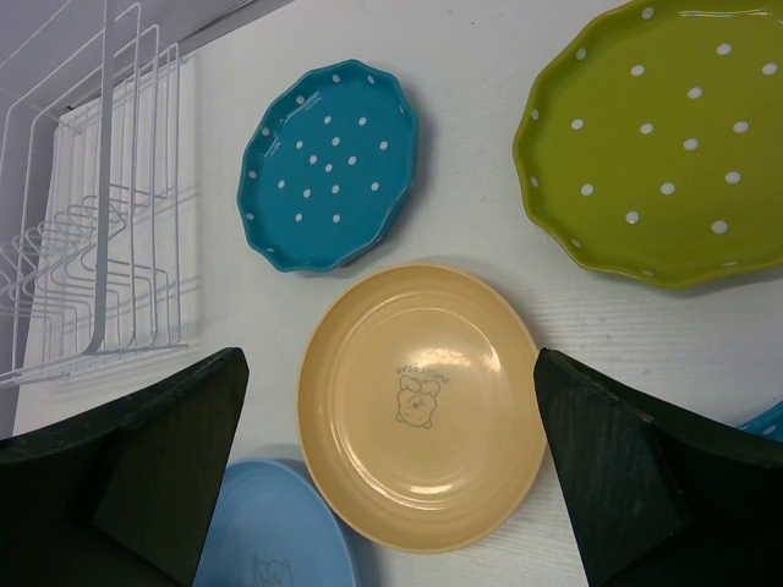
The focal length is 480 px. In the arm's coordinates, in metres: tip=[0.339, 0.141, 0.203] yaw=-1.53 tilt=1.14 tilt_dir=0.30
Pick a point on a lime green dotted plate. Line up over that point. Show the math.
Lime green dotted plate: at (649, 153)
Going straight down, the gripper lands at: (541, 379)
Gap right in the picture ~ 0.079 m
Gap up in the picture ~ 0.138 m
Picture right, in the arm's axes = (cos(yaw), sin(yaw)) = (cos(-1.53), sin(-1.53)) = (0.041, -0.999)
Picture up, in the arm's axes = (-sin(yaw), cos(yaw)) = (0.999, 0.041)
Move = gap right * picture right + gap up * picture up = 0.079 * (0.041, -0.999) + 0.138 * (0.999, 0.041) = (0.141, -0.073) m
Goal = tip + move = (0.339, 0.141) + (0.141, -0.073) = (0.480, 0.068) m
Length of the move = sqrt(0.141**2 + (-0.073)**2) = 0.159 m
Lined up before moving (within 0.02 m)? 0.159 >= 0.02, so no
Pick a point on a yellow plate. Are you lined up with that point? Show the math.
Yellow plate: at (422, 431)
Going straight down, the gripper lands at: (541, 379)
Gap right in the picture ~ -0.089 m
Gap up in the picture ~ -0.035 m
Picture right, in the arm's axes = (cos(yaw), sin(yaw)) = (cos(-1.53), sin(-1.53)) = (0.041, -0.999)
Picture up, in the arm's axes = (-sin(yaw), cos(yaw)) = (0.999, 0.041)
Move = gap right * picture right + gap up * picture up = -0.089 * (0.041, -0.999) + (-0.035) * (0.999, 0.041) = (-0.039, 0.087) m
Goal = tip + move = (0.339, 0.141) + (-0.039, 0.087) = (0.300, 0.228) m
Length of the move = sqrt((-0.039)**2 + 0.087**2) = 0.095 m
Lined up (within 0.02 m)? 0.095 >= 0.02, so no
